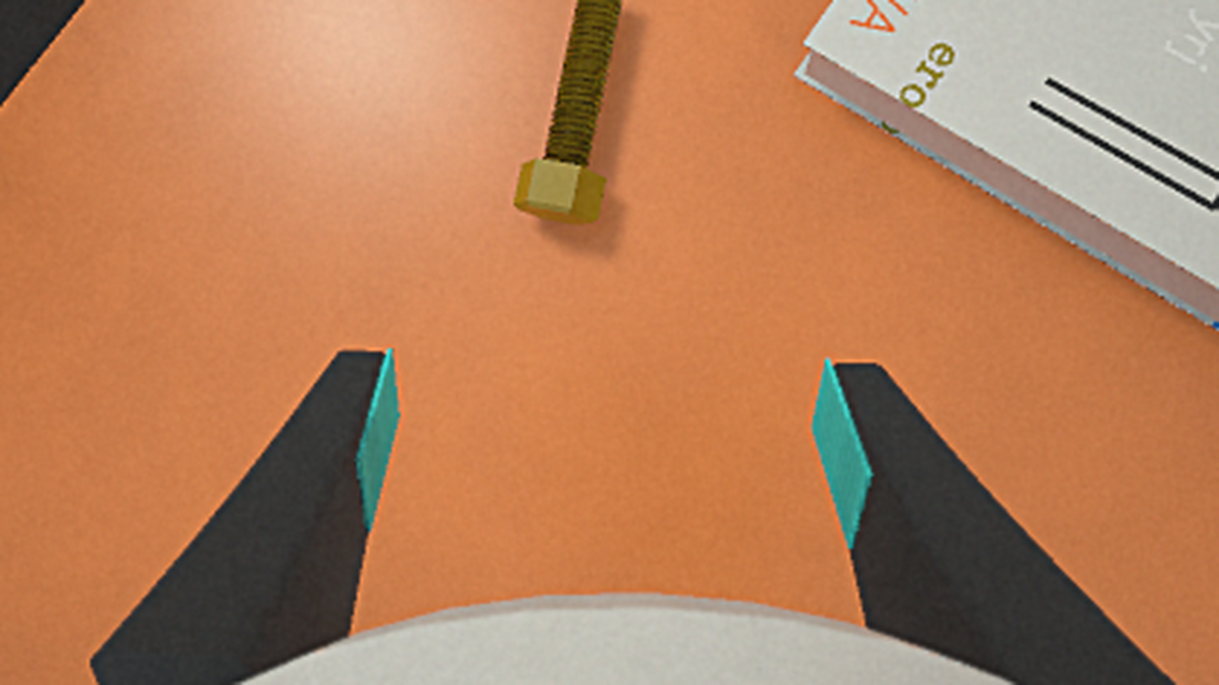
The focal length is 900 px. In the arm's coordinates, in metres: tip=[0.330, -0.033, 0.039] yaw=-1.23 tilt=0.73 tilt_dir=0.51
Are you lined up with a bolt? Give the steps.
Bolt: pixel (576, 114)
Going straight down, the gripper lands at: (647, 387)
Offset right in the image ≈ -0.017 m
Offset up in the image ≈ 0.065 m
Image right, in the arm's axes = (cos(yaw), sin(yaw)) = (cos(-1.23), sin(-1.23)) = (0.334, -0.942)
Image up, in the arm's axes = (-sin(yaw), cos(yaw)) = (0.942, 0.334)
Move = offset right · image right + offset up · image up = -0.017 · (0.334, -0.942) + 0.065 · (0.942, 0.334) = (0.056, 0.038) m
Goal = tip + move = (0.330, -0.033) + (0.056, 0.038) = (0.386, 0.005) m
Distance to move = √(0.056² + 0.038²) = 0.068 m
Lined up (within 0.02 m)? 0.068 ≥ 0.02, so no
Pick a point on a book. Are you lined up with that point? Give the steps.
Book: pixel (1208, 27)
Going straight down, the gripper lands at: (647, 387)
Offset right in the image ≈ 0.119 m
Offset up in the image ≈ 0.078 m
Image right, in the arm's axes = (cos(yaw), sin(yaw)) = (cos(-1.23), sin(-1.23)) = (0.334, -0.942)
Image up, in the arm's axes = (-sin(yaw), cos(yaw)) = (0.942, 0.334)
Move = offset right · image right + offset up · image up = 0.119 · (0.334, -0.942) + 0.078 · (0.942, 0.334) = (0.113, -0.086) m
Goal = tip + move = (0.330, -0.033) + (0.113, -0.086) = (0.443, -0.119) m
Distance to move = √(0.113² + (-0.086)²) = 0.142 m
Lined up (within 0.02 m)? 0.142 ≥ 0.02, so no
